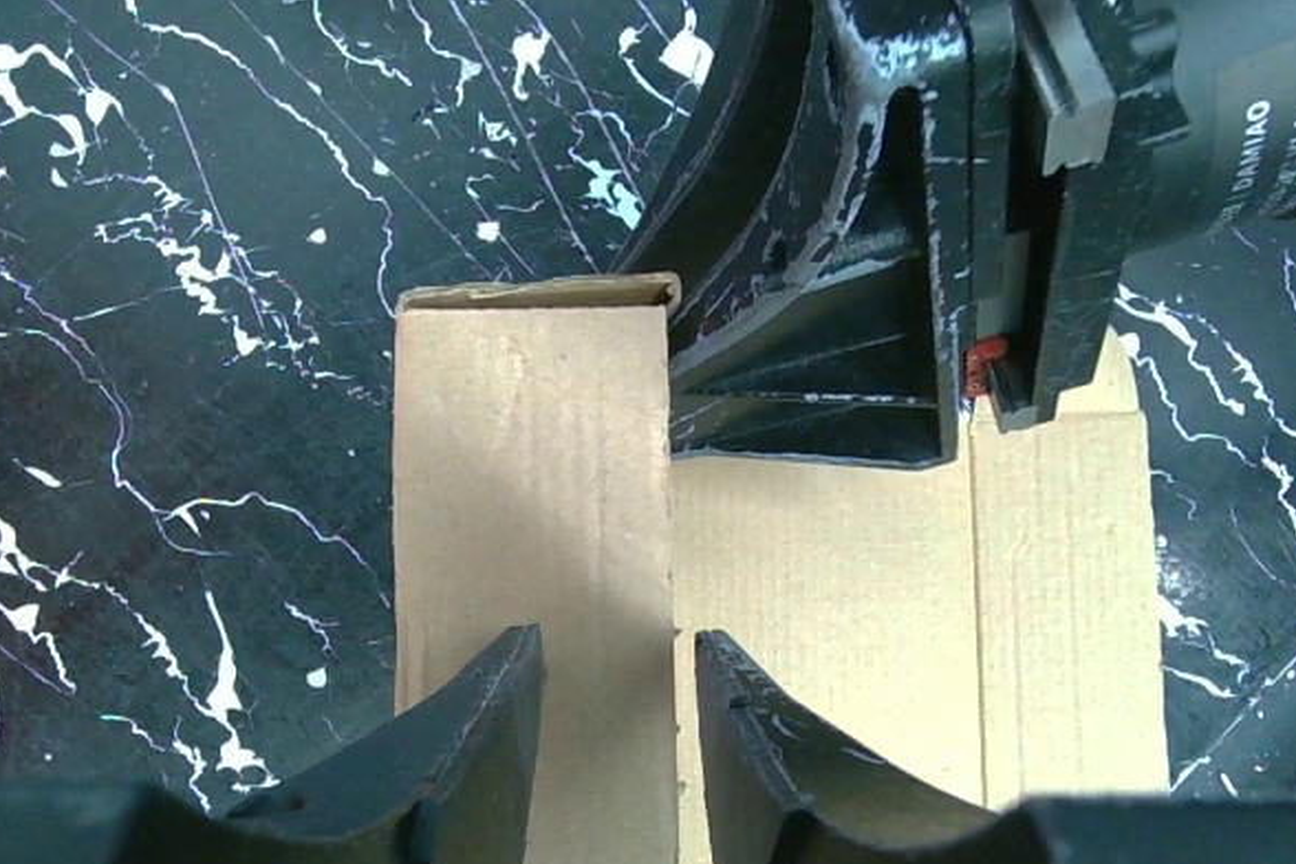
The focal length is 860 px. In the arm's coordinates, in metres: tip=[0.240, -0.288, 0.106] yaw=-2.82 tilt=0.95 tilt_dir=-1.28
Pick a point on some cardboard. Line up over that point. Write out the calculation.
Cardboard: at (532, 516)
Going straight down, the gripper lands at: (615, 645)
Offset right in the picture ~ -0.015 m
Offset up in the picture ~ 0.023 m
Picture right, in the arm's axes = (cos(yaw), sin(yaw)) = (cos(-2.82), sin(-2.82)) = (-0.949, -0.316)
Picture up, in the arm's axes = (-sin(yaw), cos(yaw)) = (0.316, -0.949)
Move = offset right * picture right + offset up * picture up = -0.015 * (-0.949, -0.316) + 0.023 * (0.316, -0.949) = (0.022, -0.017) m
New position = tip + move = (0.240, -0.288) + (0.022, -0.017) = (0.262, -0.305) m
Length of the move = sqrt(0.022**2 + (-0.017)**2) = 0.028 m
Lined up before the move (within 0.02 m)? 0.028 >= 0.02, so no
